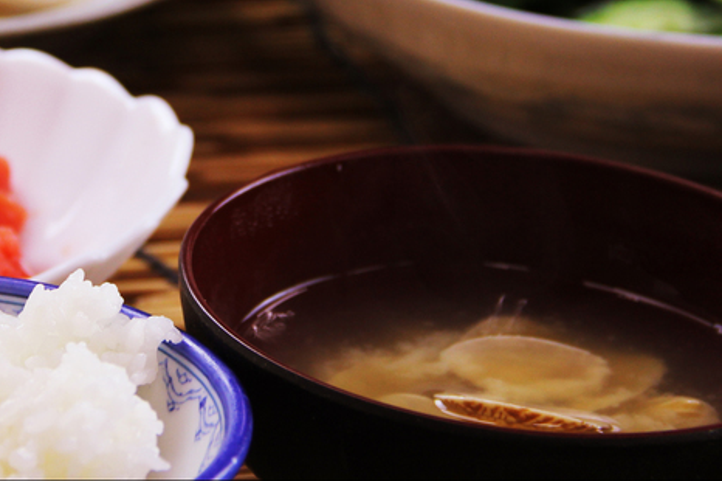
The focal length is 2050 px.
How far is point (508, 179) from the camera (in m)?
0.368
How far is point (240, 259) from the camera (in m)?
0.351
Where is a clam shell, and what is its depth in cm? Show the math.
Pixel: (519, 415)
Edges: (429, 404), (620, 429)
Size in pixels = sqrt((620 - 429)^2 + (429 - 404)^2) = 193 px
Physical size ≈ 3.1 cm
Depth = focal length * physical size / size in pixels = 2050 * 3.1 / 193 = 32.9 cm
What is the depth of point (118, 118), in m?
0.418
